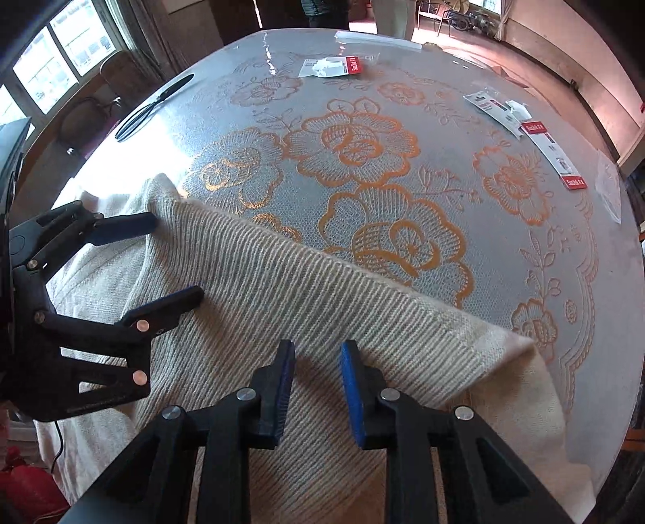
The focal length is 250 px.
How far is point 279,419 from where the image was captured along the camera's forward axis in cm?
7.1

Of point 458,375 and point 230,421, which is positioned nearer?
point 230,421

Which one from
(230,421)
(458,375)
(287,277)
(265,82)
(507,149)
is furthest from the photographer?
(265,82)

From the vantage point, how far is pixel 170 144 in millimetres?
222

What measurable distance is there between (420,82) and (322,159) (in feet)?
0.677

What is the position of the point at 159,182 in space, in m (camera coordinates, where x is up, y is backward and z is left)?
(0.074, -0.147, 0.116)

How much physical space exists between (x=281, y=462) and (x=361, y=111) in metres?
0.282

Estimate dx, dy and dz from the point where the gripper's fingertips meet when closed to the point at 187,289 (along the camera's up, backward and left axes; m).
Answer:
(0.033, -0.001, 0.075)

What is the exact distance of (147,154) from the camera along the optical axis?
224 mm

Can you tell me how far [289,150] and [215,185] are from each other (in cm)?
6.8

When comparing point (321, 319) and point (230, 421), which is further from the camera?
point (321, 319)

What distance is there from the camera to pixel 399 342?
0.363 feet

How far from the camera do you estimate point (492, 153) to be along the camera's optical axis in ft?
0.566

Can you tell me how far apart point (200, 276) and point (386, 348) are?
0.111 metres

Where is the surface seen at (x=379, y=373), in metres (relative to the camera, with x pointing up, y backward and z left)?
(-0.035, -0.092, -0.024)

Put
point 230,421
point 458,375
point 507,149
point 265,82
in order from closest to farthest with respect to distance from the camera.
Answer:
point 230,421 < point 458,375 < point 507,149 < point 265,82

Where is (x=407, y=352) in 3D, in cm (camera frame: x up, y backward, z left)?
(-3.2, -10.9, -4.2)

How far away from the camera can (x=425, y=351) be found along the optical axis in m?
0.106

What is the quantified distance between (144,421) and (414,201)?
0.233m

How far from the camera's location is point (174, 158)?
209 millimetres

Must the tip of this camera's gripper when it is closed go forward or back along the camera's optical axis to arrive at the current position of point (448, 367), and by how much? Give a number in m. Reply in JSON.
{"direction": "back", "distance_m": 0.028}

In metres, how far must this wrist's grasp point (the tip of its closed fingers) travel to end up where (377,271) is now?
0.058

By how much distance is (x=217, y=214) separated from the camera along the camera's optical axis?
14.0 centimetres

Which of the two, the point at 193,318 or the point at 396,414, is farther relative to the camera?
the point at 193,318

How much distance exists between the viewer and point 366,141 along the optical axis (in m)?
0.185

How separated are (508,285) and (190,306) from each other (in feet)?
0.660

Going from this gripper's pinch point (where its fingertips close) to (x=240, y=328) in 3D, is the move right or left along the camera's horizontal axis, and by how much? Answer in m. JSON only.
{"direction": "left", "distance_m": 0.042}
